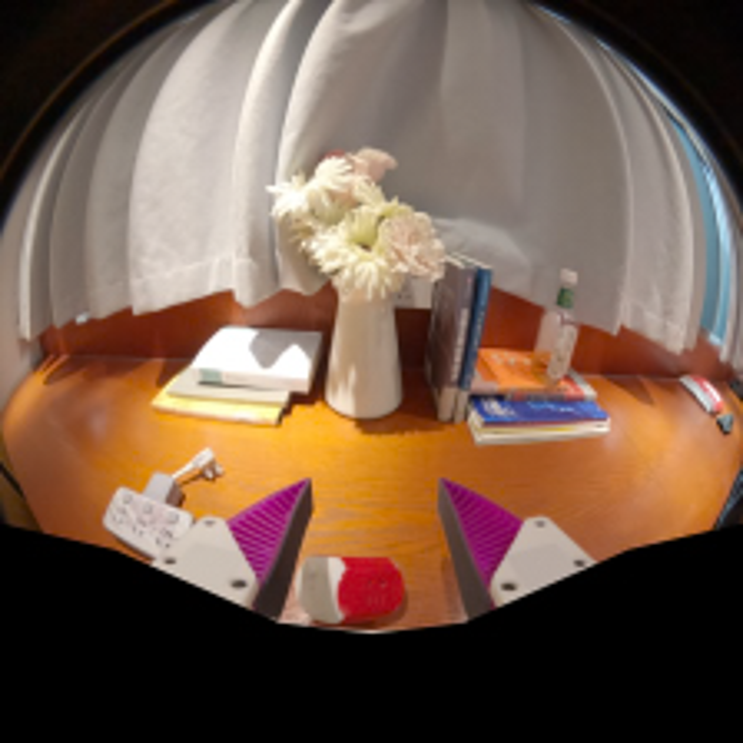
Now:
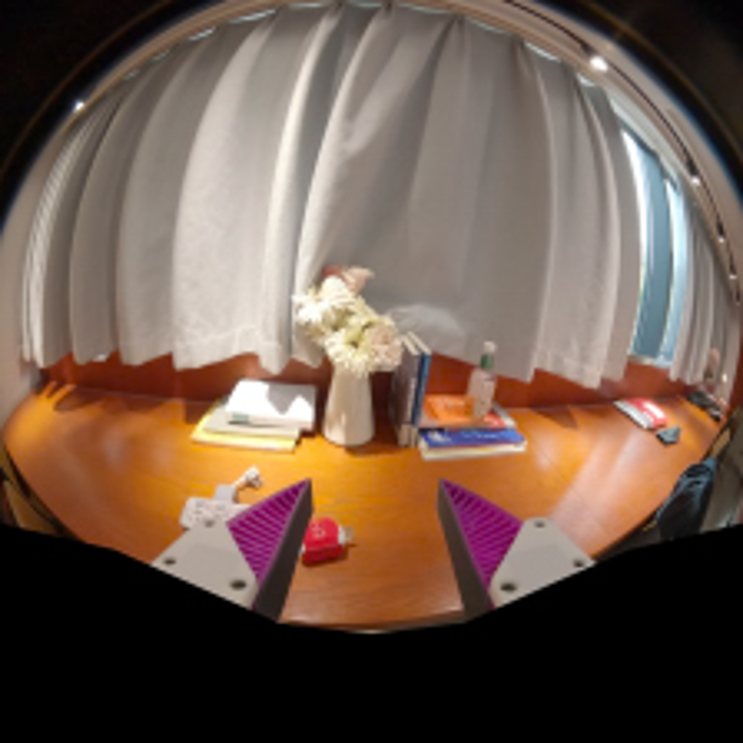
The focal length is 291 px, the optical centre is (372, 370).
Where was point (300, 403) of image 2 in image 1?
[293, 354]
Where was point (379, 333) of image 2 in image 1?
[405, 226]
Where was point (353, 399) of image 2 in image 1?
[367, 345]
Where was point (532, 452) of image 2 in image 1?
[616, 434]
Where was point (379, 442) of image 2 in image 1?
[409, 414]
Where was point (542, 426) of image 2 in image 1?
[620, 399]
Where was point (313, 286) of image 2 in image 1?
[301, 174]
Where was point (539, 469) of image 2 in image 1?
[626, 460]
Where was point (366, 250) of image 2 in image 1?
[386, 143]
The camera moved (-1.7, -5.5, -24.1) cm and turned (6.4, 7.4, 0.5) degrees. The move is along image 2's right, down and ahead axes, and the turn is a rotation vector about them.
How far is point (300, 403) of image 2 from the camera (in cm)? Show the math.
Match in image 1: (293, 354)
Lens distortion: small
Without the rotation = (293, 354) rotated by (-6.4, -7.4, -0.5) degrees = (251, 387)
Shift in x = 251 - 300 = -49 px
Pixels from centre = 251 - 372 = -121 px
Depth = (focal length * move right - pixels from centre * move ahead) / shift = (291 * (-1.7) - (-121) * (-24.1)) / (-49) = (-494.7 - 2916.1) / (-49) = -3410.8 / (-49) = 69.6 cm
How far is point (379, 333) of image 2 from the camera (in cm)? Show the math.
Match in image 1: (405, 226)
Lens distortion: too large to triangulate
Estimated depth: about 55.0 cm
